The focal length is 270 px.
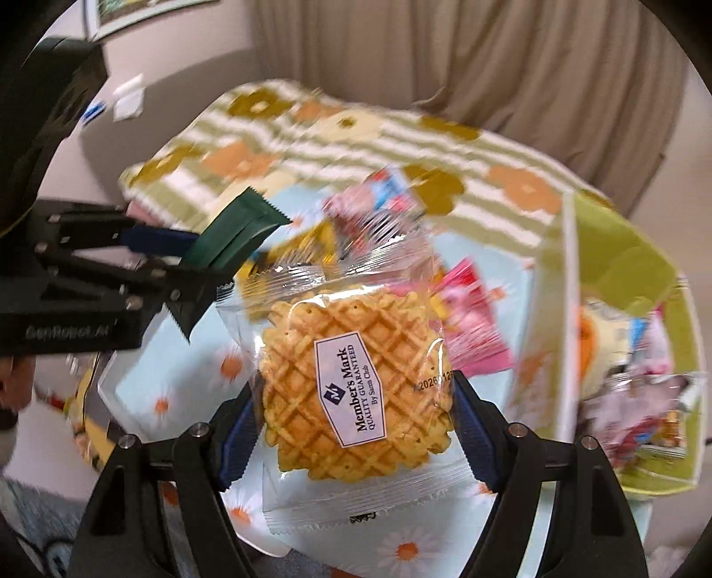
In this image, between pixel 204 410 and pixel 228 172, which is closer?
pixel 204 410

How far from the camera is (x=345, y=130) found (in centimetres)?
89.9

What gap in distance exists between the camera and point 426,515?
0.181m

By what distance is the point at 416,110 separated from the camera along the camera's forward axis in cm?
109.7

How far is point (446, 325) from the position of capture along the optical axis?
21.5cm

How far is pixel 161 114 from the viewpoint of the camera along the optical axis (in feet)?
2.388

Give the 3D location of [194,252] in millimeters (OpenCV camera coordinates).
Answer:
(-101, -31, 146)

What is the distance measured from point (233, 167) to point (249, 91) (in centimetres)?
65.6

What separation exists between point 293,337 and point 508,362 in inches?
9.41

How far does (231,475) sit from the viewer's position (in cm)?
6.4

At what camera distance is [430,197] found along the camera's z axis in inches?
27.01

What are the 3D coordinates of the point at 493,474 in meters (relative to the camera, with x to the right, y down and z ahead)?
(0.040, 0.050, 0.061)

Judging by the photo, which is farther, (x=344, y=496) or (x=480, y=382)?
(x=480, y=382)

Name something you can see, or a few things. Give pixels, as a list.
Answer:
- clear-wrapped waffle biscuit [356, 382]

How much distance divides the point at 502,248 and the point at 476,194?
0.706ft

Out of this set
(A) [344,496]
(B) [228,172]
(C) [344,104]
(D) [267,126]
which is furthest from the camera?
(C) [344,104]

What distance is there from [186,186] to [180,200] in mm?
52

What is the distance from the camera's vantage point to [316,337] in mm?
101
